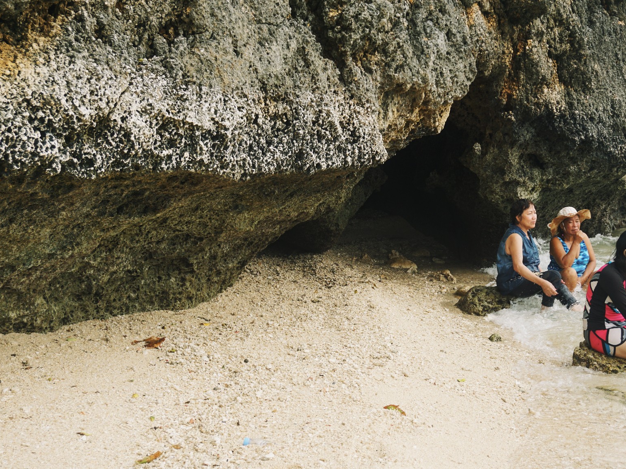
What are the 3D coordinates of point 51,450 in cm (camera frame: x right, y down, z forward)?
(-131, 108, 310)

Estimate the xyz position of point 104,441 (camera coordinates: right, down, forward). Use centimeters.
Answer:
(-108, 108, 320)

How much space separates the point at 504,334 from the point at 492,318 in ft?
1.28

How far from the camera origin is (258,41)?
3.87 meters

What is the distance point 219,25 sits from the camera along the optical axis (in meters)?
3.67

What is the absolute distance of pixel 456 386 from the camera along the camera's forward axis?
159 inches

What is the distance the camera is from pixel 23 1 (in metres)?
2.93

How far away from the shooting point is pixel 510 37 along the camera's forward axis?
5.96 meters

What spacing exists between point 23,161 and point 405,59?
2.99 metres

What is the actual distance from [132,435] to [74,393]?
1.98 feet

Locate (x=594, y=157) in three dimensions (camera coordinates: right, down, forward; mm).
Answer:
(3191, -873, 6709)

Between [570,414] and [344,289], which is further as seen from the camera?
[344,289]

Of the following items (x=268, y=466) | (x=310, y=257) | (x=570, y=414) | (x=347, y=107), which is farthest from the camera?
(x=310, y=257)

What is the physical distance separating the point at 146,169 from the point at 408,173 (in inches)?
214

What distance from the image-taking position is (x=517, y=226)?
19.4ft

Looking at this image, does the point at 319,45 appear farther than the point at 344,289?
No

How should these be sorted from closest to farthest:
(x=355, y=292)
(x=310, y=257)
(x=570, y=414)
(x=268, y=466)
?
(x=268, y=466) → (x=570, y=414) → (x=355, y=292) → (x=310, y=257)

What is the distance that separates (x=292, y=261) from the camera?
664 centimetres

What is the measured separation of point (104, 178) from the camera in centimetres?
343

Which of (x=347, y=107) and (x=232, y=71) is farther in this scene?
(x=347, y=107)

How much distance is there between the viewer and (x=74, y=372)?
3902mm

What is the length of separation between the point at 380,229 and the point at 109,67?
5.73 metres

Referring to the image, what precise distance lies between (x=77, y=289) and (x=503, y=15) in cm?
458
